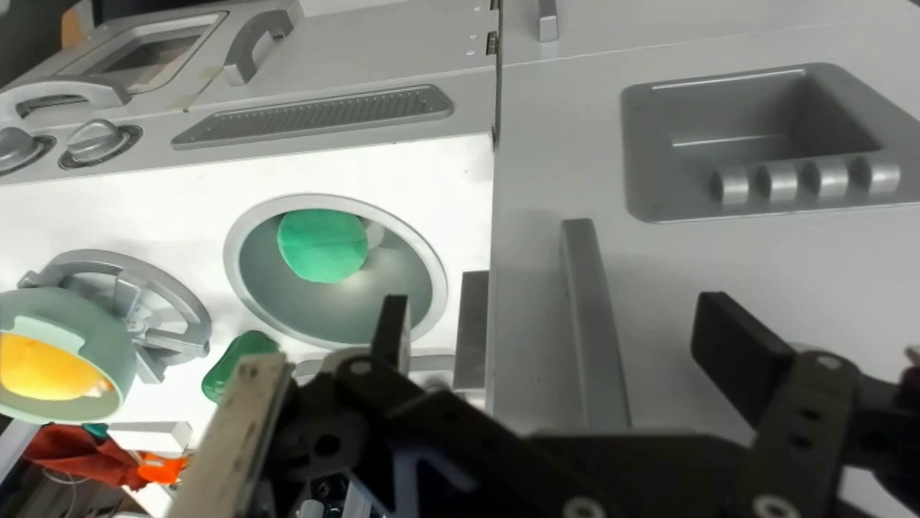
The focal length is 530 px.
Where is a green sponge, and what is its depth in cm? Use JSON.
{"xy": [320, 234], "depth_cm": 36.3}
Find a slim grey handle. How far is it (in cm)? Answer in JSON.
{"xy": [269, 22], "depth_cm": 47.6}
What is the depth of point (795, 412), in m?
0.092
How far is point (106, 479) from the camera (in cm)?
113.0
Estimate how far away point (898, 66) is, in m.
0.289
